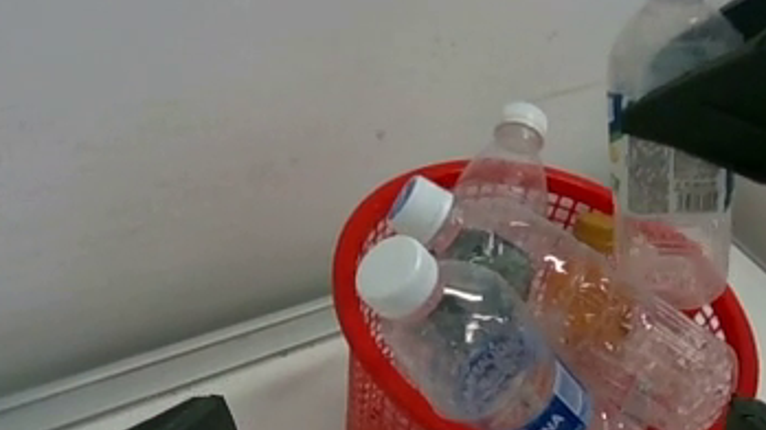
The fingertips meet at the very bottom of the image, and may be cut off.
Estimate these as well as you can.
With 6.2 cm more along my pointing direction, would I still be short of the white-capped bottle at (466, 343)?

yes

